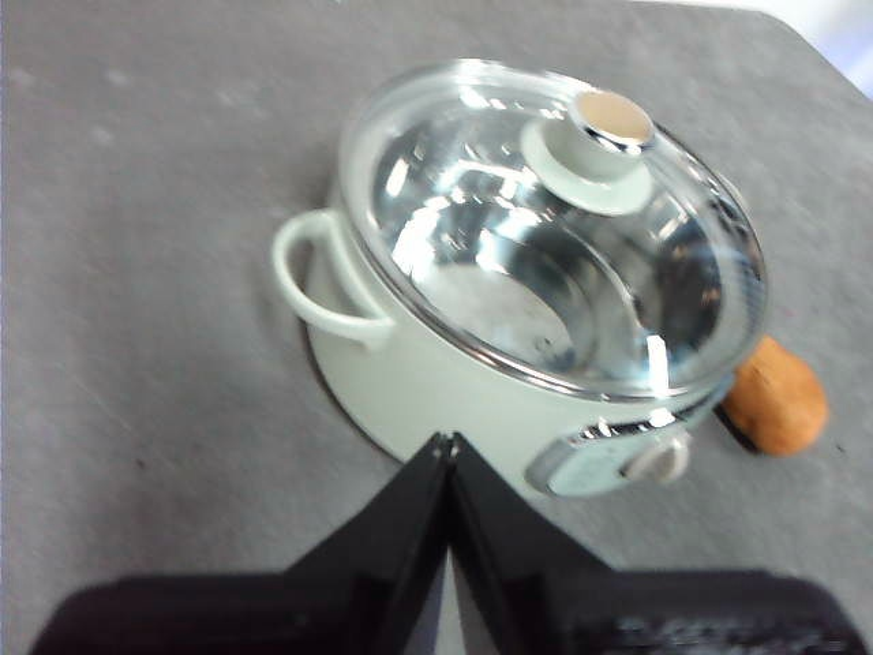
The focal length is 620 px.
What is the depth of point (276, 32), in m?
0.583
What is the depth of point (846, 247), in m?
0.642
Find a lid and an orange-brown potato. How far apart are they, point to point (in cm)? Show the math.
Lid: at (523, 283), depth ≈ 45.3 cm
Orange-brown potato: at (774, 403), depth ≈ 42.3 cm
Offset in the image plane ≈ 18.7 cm
Depth offset = 45.3 − 42.3 = 3.0 cm
Straight-line distance = √(offset in the image plane² + depth offset²) = √(18.7² + 3.0²) = 18.9 cm
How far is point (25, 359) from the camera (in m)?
0.342
